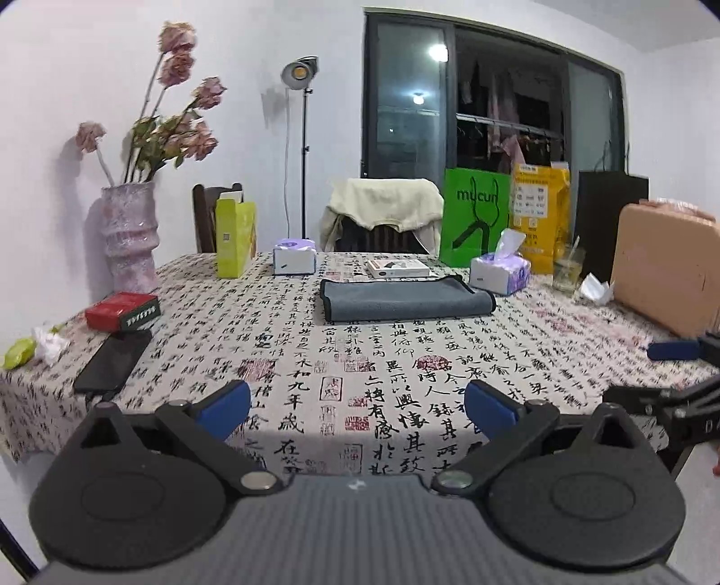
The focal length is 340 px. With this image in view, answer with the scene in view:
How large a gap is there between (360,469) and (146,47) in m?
1.031

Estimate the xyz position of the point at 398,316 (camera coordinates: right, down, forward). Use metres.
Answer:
(0.063, 0.026, 0.526)

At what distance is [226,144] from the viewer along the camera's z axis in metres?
1.276

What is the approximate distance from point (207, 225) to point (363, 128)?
4.886 feet

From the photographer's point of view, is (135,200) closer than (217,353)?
No

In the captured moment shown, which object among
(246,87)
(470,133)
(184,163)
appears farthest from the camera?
(470,133)

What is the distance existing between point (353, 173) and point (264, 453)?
6.782 ft

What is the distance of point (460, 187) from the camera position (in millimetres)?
825

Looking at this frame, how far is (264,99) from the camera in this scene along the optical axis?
1727 mm

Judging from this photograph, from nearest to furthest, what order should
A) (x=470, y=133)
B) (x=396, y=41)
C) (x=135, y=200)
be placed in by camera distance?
(x=135, y=200) < (x=396, y=41) < (x=470, y=133)

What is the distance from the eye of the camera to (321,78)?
1.909 metres

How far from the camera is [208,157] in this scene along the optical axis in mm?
1120

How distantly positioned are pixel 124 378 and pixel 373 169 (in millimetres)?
2199

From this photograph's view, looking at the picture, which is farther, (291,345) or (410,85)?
(410,85)

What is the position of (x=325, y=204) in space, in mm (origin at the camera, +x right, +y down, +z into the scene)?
(-210, -613, 2106)

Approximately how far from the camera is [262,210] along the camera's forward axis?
1.813m

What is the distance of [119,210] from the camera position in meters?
0.529

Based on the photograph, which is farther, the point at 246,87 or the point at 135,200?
the point at 246,87

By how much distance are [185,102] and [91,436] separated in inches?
45.88

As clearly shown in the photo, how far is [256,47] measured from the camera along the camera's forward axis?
139.6 centimetres

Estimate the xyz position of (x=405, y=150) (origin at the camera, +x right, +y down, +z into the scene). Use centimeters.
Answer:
(34.6, -107.7, 224.9)

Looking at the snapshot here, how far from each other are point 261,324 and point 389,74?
229.0cm

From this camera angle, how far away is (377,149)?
2.207 m
